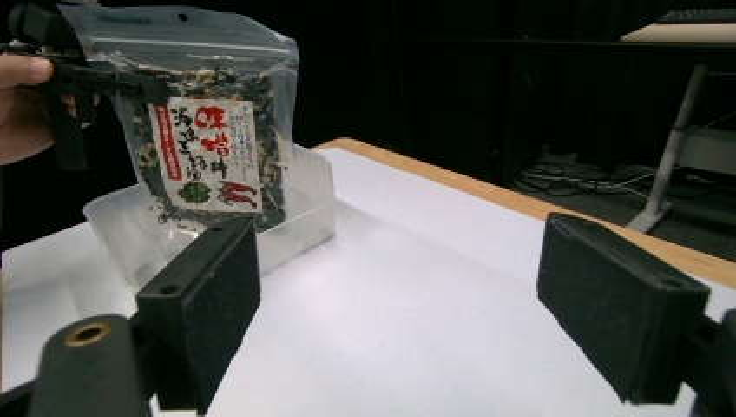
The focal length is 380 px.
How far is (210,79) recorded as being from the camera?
0.342 meters

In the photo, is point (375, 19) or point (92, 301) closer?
point (92, 301)

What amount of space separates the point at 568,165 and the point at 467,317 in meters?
1.995

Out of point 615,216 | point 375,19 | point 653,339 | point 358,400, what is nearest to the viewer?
point 653,339

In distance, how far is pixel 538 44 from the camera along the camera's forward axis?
1046 mm

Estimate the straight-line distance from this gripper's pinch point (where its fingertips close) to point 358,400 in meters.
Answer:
0.205

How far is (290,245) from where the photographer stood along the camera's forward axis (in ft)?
1.337

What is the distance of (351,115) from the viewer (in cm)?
167.8

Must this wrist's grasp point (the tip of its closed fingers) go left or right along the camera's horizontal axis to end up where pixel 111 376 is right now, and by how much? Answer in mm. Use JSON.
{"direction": "left", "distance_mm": 43}

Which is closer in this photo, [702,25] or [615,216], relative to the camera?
[702,25]

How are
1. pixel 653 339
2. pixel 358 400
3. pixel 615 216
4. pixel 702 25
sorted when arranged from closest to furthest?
1. pixel 653 339
2. pixel 358 400
3. pixel 702 25
4. pixel 615 216

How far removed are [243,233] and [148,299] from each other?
2.7 centimetres

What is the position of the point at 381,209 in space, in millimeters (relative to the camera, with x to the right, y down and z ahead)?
(18, 1, 497)

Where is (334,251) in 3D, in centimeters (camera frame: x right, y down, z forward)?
(-3.7, 4.8, 42.5)

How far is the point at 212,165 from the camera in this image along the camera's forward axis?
375mm

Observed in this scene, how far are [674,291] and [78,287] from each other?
0.512 meters

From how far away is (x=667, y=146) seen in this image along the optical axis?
1.364m

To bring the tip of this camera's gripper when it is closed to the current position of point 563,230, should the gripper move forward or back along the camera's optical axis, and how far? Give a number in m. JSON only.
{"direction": "back", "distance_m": 0.026}

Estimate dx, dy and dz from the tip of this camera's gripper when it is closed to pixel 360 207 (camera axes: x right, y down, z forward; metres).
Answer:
(-0.018, -0.007, 0.392)

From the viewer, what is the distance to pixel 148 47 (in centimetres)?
34.2

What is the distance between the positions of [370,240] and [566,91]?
1.931 meters

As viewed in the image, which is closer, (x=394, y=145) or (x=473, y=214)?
(x=473, y=214)

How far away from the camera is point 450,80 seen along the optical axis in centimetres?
165.7

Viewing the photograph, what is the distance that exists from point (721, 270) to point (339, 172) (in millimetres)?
470

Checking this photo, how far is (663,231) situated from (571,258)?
5.785 feet

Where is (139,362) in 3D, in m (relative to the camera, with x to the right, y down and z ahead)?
(-0.032, 0.022, 0.053)

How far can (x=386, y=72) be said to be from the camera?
155.4 centimetres
